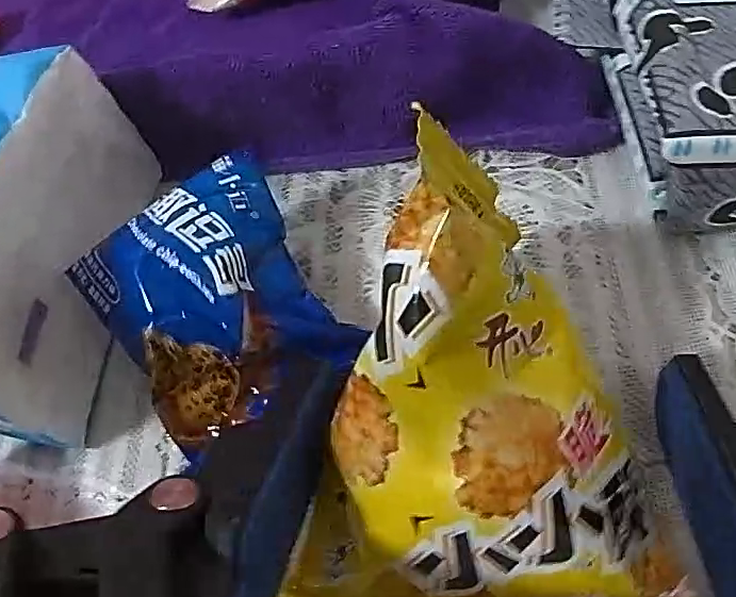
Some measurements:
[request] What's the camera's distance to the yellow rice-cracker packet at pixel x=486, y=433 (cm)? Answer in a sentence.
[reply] The depth of the yellow rice-cracker packet at pixel x=486, y=433 is 9.2 cm.
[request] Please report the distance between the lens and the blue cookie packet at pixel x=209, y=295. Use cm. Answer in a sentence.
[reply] The camera is separated from the blue cookie packet at pixel x=209, y=295 by 12.5 cm.
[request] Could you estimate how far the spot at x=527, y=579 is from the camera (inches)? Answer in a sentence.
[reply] Looking through the camera, the spot at x=527, y=579 is about 3.6 in away.
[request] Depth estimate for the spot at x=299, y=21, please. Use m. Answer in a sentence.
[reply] The estimated depth of the spot at x=299, y=21 from the camera is 0.200 m.
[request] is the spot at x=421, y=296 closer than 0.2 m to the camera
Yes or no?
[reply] yes
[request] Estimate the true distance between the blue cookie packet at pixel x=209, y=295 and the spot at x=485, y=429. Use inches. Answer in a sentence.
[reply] As the crow flies, the blue cookie packet at pixel x=209, y=295 to the spot at x=485, y=429 is 2.4 in.
